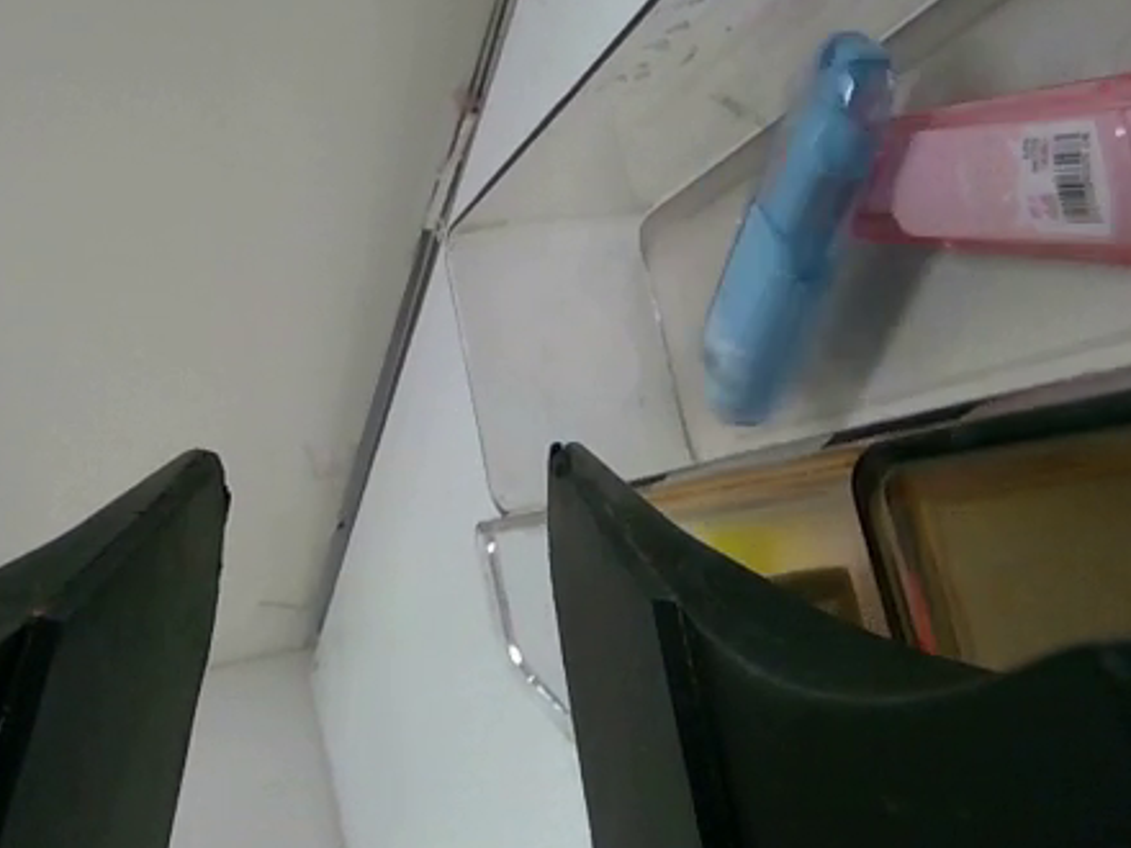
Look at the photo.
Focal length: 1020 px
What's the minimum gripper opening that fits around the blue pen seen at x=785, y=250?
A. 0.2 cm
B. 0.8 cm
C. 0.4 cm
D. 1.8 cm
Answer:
D
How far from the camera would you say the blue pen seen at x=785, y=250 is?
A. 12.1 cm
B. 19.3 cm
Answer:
B
